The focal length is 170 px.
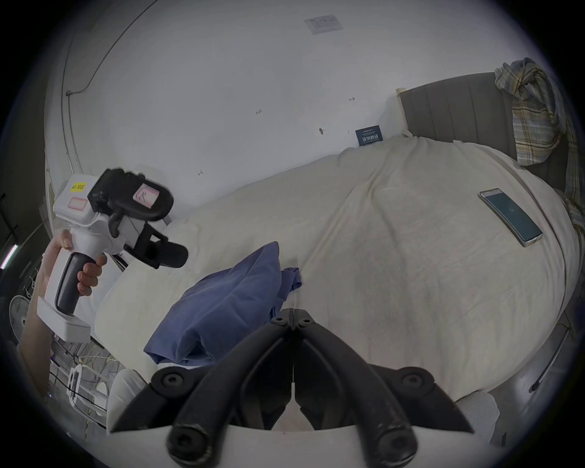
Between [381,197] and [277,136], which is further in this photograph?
[277,136]

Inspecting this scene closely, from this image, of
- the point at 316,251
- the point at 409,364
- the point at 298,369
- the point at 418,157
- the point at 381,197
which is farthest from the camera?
the point at 418,157

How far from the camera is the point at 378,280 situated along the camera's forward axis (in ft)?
0.660

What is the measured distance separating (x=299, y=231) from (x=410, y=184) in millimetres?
295

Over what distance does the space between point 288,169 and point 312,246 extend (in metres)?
0.985

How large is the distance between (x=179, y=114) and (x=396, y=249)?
5.344ft

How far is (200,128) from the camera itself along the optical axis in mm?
1045

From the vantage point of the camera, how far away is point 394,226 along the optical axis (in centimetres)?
26.7

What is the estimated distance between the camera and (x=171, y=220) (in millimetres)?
1546

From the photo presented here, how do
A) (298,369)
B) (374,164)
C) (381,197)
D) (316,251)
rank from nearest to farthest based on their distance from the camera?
(298,369) < (316,251) < (381,197) < (374,164)

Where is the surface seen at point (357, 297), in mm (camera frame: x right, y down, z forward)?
(81, 78, 196)

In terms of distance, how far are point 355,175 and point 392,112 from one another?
0.869 meters

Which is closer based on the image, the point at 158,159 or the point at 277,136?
the point at 277,136

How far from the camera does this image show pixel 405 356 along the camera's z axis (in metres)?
0.115

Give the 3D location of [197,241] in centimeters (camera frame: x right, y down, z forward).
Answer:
(-34.9, 2.7, 57.9)

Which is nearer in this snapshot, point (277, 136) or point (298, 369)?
point (298, 369)

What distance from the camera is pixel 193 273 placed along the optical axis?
40.1 centimetres

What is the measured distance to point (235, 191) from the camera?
112.8 centimetres

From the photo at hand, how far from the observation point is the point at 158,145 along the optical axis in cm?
111.6

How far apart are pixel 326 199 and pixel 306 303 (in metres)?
0.309

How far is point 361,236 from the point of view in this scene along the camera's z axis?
0.930 ft

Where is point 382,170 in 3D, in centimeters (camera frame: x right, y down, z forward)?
(27.4, -19.4, 46.1)

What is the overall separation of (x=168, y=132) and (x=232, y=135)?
0.634 meters
